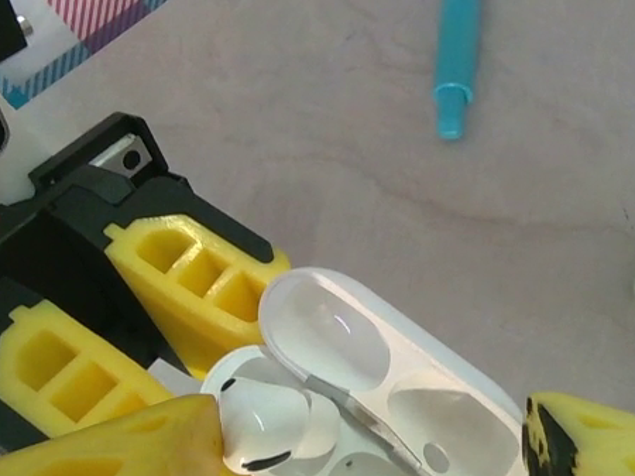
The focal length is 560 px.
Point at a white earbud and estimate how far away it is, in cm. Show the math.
Location: (273, 424)
Edge pixels: (276, 384), (284, 461)
Size in the image = sqrt((284 - 276)**2 + (461 - 384)**2) = 77 px
Real size ~ 1.3 cm
Distance = focal length * real size / size in the image = 560 * 1.3 / 77 = 9.5 cm
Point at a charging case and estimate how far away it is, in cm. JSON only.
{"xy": [429, 444], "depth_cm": 10.2}
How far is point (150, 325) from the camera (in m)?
0.148
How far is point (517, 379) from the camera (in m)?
0.336
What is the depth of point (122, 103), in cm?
54.4
